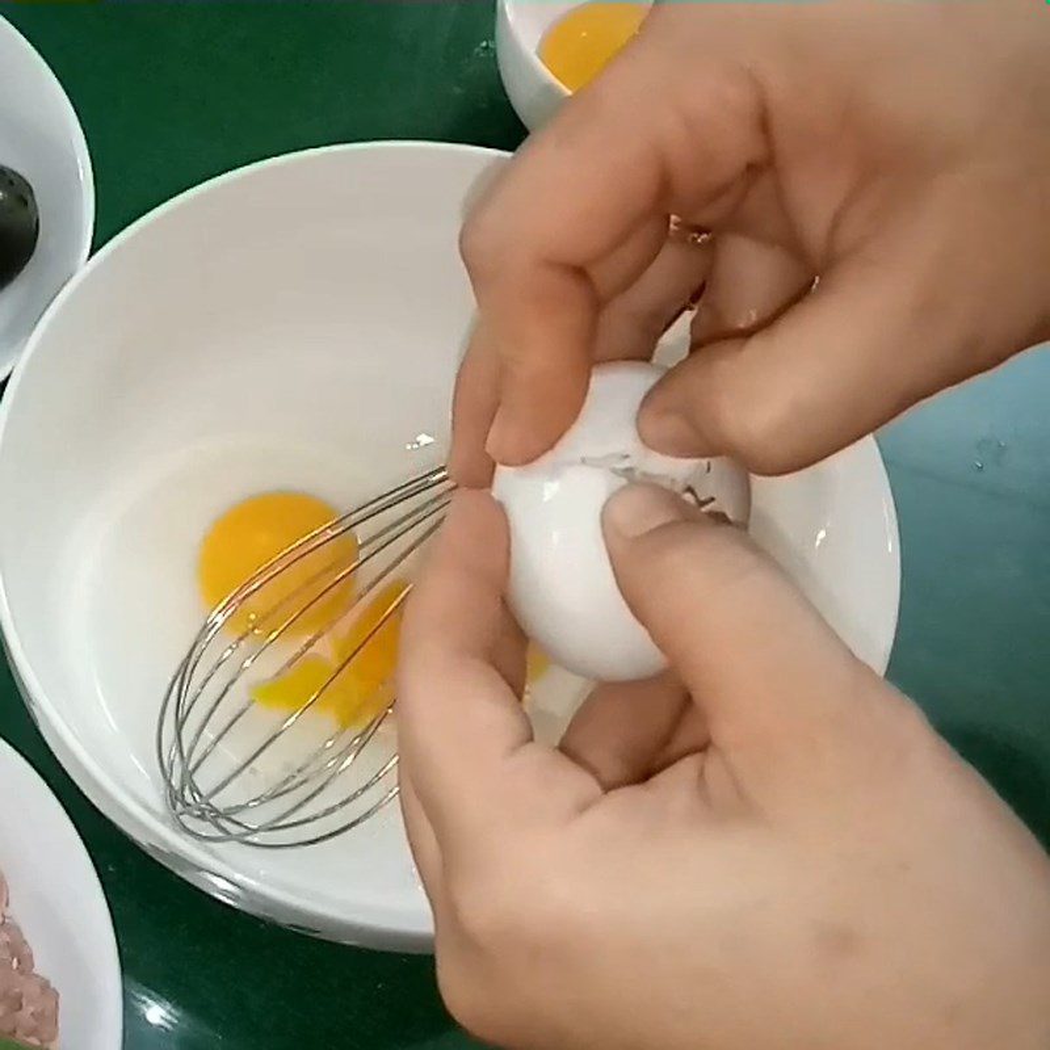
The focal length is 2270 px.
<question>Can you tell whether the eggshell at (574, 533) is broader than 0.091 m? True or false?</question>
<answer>False.</answer>
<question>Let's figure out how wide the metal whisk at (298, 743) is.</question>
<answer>0.048 m, roughly.</answer>
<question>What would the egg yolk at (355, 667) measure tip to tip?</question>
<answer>Somewhere around 0.063 m.</answer>
